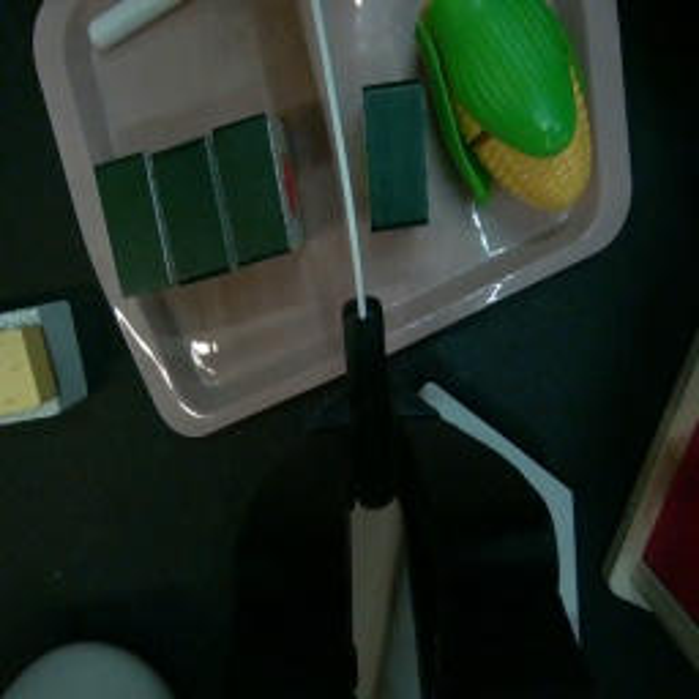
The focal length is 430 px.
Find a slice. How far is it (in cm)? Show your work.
Position in the image: (397, 151)
Edge pixels: (367, 156), (425, 154)
Span in the image = √((425 − 367)² + (156 − 154)²) = 58 px
Actual span ≈ 2.0 cm
Distance = focal length × actual span ÷ span in the image = 430 × 2.0 ÷ 58 = 14.8 cm
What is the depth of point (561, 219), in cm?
18.5
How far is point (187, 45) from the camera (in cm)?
18.1
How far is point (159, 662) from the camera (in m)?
0.23
